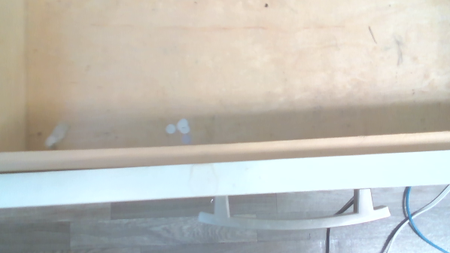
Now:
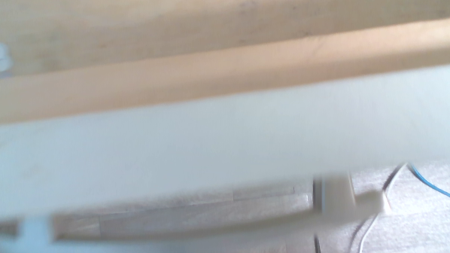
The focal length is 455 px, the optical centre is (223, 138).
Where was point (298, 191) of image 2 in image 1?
[313, 238]
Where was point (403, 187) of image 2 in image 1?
[404, 241]
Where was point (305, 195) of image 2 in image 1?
[319, 241]
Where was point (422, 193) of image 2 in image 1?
[420, 247]
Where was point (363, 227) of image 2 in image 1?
out of view
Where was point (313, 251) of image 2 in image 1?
out of view
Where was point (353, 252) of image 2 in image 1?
out of view
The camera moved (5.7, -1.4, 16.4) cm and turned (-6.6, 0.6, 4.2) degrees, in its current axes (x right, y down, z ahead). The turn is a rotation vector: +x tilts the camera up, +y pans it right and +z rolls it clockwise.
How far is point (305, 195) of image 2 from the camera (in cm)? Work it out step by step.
Same point in image 1: (319, 241)
Lens distortion: small
Without the rotation = (319, 241) rotated by (6.6, -0.6, -4.2) degrees = (318, 180)
Parallax in y = 180 - 195 = -15 px
Pixels from centre = 180 - 138 = 42 px
Depth = (focal length × move down - pixels from centre × move ahead) / parallax = (455 × (-1.4) - 42 × 16.4) / (-15) = (-637 - 688.8) / (-15) = -1325.8 / (-15) = 88.4 cm
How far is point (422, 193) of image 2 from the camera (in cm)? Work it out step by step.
Same point in image 1: (420, 247)
Lens distortion: small
Without the rotation = (420, 247) rotated by (6.6, -0.6, -4.2) degrees = (416, 178)
Parallax in y = 178 - 193 = -15 px
Pixels from centre = 178 - 138 = 40 px
Depth = (focal length × move down - pixels from centre × move ahead) / parallax = (455 × (-1.4) - 40 × 16.4) / (-15) = (-637 - 656) / (-15) = -1293 / (-15) = 86.2 cm
